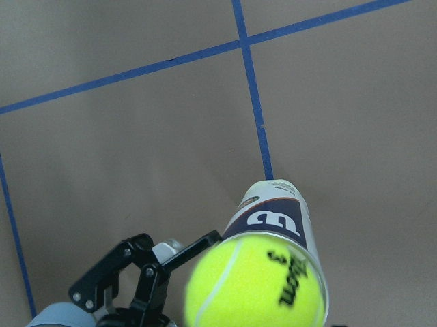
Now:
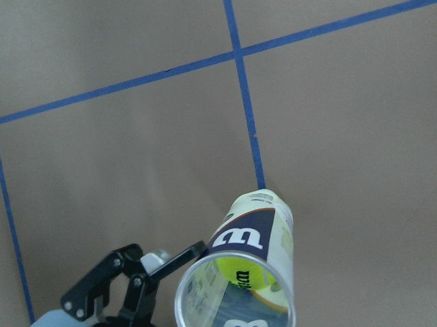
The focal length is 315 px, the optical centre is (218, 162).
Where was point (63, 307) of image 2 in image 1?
[71, 298]
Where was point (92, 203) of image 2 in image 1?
[94, 195]
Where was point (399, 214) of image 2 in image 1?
[408, 206]
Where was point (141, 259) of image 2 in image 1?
[153, 248]
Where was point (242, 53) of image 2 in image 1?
[248, 42]
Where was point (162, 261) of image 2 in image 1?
[175, 251]
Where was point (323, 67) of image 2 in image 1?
[333, 56]
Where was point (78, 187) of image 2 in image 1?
[80, 180]
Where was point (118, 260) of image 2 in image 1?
[129, 250]
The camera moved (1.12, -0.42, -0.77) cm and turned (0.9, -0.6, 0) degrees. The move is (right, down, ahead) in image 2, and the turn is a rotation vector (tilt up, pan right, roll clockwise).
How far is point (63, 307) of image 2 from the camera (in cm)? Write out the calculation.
Same point in image 1: (71, 298)
Lens distortion: small
Without the rotation = (71, 298) rotated by (-0.9, 0.6, 0) degrees = (74, 303)
Parallax in x = 74 - 63 = 11 px
Pixels from centre = 74 - 218 = -144 px
Depth = (focal length * move right - pixels from centre * move ahead) / parallax = (315 * 1.12 - (-144) * (-0.77)) / 11 = (352.8 - 110.88) / 11 = 241.92 / 11 = 22.0 cm
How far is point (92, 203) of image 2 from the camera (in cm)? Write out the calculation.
Same point in image 1: (94, 195)
Lens distortion: small
Without the rotation = (94, 195) rotated by (-0.9, 0.6, 0) degrees = (98, 200)
Parallax in x = 98 - 92 = 6 px, too small to triangulate
Depth by eye: about 45.8 cm
